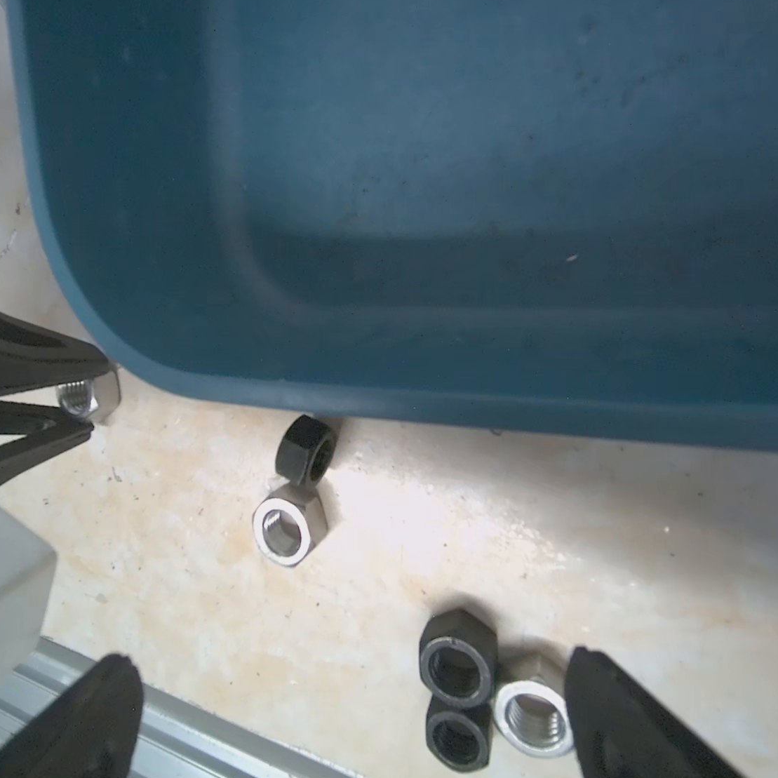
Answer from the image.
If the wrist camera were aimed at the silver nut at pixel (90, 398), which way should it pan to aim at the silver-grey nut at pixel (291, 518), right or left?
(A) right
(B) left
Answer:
A
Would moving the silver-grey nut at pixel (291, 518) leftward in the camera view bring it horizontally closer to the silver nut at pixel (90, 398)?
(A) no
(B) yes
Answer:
B
